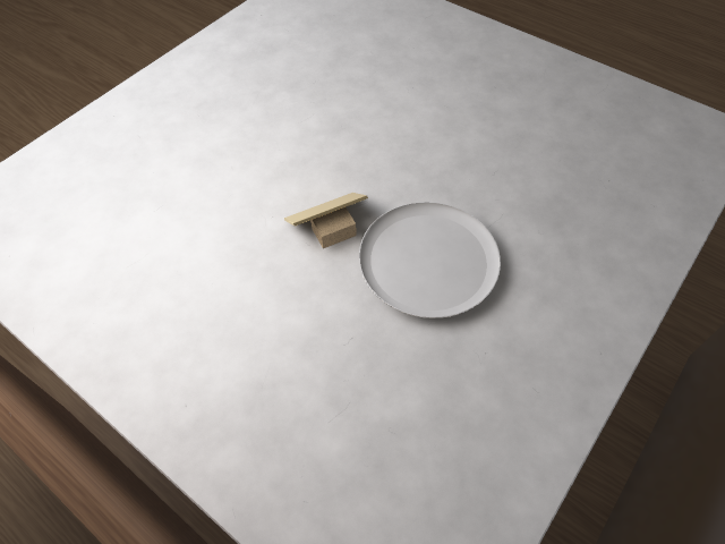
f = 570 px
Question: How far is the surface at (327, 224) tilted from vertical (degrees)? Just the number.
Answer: 90

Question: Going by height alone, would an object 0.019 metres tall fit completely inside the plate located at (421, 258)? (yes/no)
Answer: no

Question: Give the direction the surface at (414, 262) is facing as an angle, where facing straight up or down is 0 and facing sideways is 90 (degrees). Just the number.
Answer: 0

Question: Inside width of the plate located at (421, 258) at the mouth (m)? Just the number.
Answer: 0.209

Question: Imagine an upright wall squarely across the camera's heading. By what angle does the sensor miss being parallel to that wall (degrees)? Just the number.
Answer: 56

